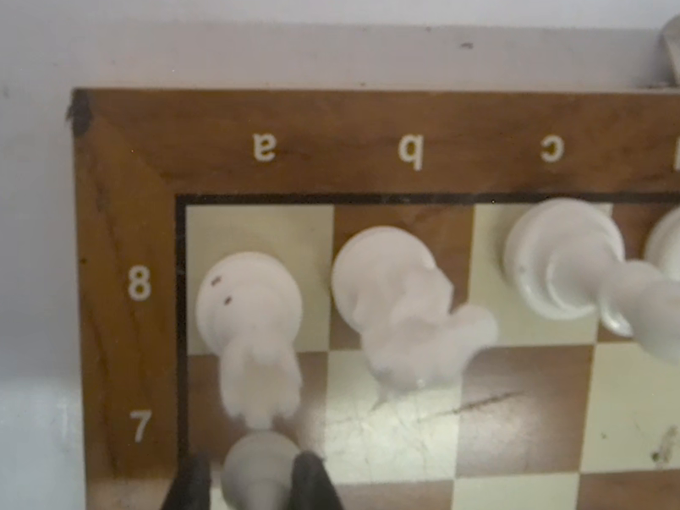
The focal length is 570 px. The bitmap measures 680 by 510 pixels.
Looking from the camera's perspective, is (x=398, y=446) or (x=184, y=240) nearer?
(x=184, y=240)

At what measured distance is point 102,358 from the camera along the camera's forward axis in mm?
98

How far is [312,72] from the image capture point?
0.107m

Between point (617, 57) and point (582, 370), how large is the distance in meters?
0.058

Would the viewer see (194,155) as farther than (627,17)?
No

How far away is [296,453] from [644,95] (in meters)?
0.085

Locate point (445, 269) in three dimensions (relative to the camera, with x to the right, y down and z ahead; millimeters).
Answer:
(18, 2, 108)

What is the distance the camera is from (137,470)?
0.106 metres

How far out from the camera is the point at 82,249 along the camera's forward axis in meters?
0.092

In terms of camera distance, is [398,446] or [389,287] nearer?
[389,287]

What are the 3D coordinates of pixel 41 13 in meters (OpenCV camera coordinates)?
(-0.054, -0.041, 0.092)

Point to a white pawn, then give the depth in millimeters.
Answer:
[261,499], 96 millimeters

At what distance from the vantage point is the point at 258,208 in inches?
3.81

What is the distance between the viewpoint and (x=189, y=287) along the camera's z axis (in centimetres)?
9.8

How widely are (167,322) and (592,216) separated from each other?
0.246 feet

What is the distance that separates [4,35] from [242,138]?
4.8 centimetres

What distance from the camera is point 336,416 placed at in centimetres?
11.1

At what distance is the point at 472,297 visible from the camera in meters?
0.111
